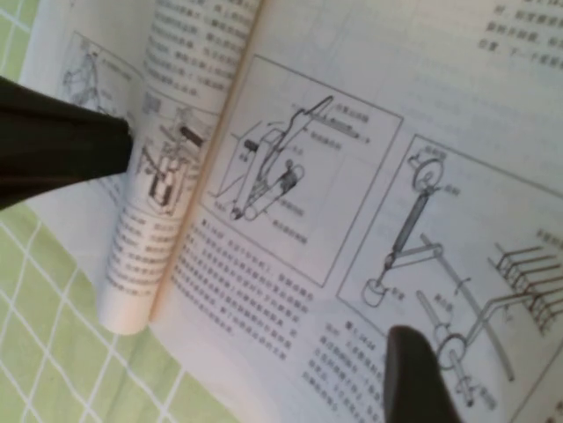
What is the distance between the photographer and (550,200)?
147 mm

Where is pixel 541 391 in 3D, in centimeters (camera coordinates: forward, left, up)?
(14.7, -7.1, -4.6)

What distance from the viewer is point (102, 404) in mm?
290

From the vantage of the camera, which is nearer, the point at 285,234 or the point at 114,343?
the point at 285,234

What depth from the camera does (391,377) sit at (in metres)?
0.094

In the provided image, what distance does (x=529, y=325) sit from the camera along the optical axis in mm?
150

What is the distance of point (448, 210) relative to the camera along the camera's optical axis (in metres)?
0.164

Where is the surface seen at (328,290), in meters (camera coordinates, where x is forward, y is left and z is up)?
(0.188, -0.017, -0.024)

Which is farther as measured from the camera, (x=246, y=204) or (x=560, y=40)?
(x=246, y=204)

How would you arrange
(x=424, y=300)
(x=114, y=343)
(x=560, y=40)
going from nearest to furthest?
(x=560, y=40)
(x=424, y=300)
(x=114, y=343)

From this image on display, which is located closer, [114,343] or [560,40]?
[560,40]

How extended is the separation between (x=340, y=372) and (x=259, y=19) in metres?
0.135

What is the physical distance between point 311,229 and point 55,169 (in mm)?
108

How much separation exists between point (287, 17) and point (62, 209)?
0.168 m

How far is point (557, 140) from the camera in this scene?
0.481 feet

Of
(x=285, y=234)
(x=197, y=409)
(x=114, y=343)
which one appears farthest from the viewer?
(x=114, y=343)

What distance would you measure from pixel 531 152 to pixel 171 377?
7.34 inches

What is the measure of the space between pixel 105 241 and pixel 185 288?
65 mm

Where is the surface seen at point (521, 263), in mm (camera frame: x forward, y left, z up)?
(151, -68, -11)

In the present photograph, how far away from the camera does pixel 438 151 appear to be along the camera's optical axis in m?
0.166

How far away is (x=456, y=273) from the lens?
0.162 meters

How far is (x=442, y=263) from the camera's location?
0.165 m

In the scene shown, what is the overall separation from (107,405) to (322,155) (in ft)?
0.617
